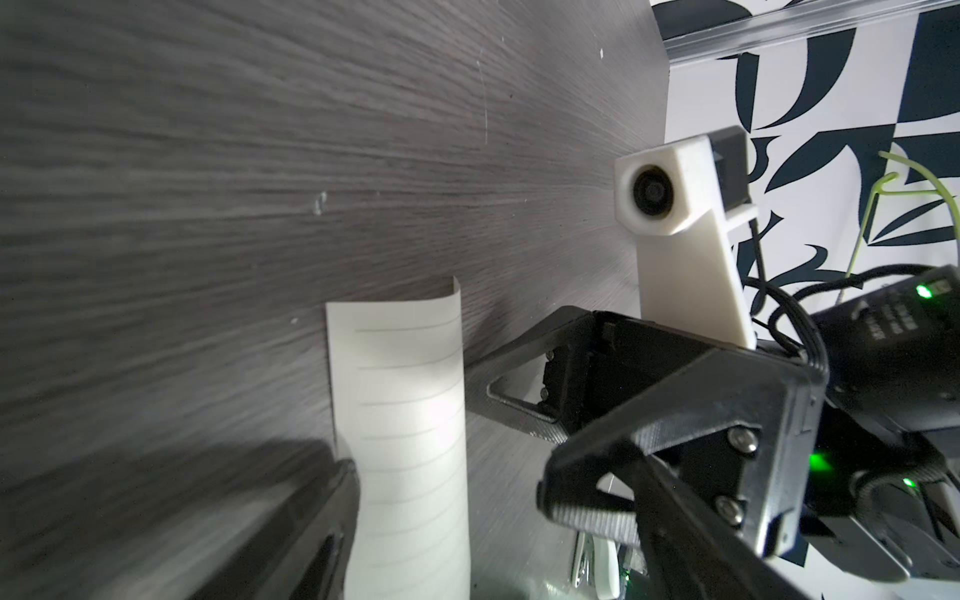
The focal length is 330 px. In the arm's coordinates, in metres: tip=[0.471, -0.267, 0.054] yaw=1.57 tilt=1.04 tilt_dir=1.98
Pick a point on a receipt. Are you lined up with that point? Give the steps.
Receipt: at (400, 416)
Where the gripper would land if lowered vertically: (425, 450)
Error right in the image ≈ -0.007 m
Error up in the image ≈ 0.013 m
Image right, in the arm's axes = (cos(yaw), sin(yaw)) = (cos(1.57), sin(1.57)) = (0.001, 1.000)
Image up, in the arm's axes = (-sin(yaw), cos(yaw)) = (-1.000, 0.001)
Move = error right · image right + error up · image up = -0.007 · (0.001, 1.000) + 0.013 · (-1.000, 0.001) = (-0.013, -0.007) m
Goal = tip + move = (0.471, -0.267) + (-0.013, -0.007) = (0.458, -0.274) m
Distance to move = √((-0.013)² + (-0.007)²) = 0.015 m
Lined up (within 0.02 m)? 0.015 < 0.02, so yes
